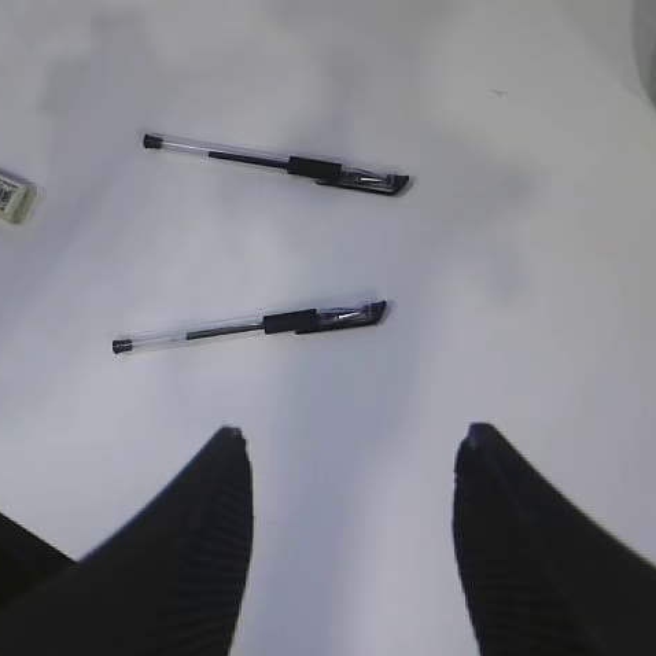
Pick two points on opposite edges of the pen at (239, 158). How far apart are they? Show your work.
True size ≈ 15.2 cm
Opposite edges: (142, 143), (406, 186)
Size in the image = √((406 − 142)² + (186 − 143)²) = 267 px
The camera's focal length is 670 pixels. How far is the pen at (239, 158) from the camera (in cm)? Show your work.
Depth = focal length × true size / size in the image = 670 × 15.2 / 267 = 38.1 cm
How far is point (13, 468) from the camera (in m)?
0.37
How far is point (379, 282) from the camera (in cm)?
37.7
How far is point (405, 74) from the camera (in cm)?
38.9
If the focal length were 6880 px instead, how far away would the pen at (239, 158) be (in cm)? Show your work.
Depth = focal length × true size / size in the image = 6880 × 15.2 / 267 = 391.7 cm
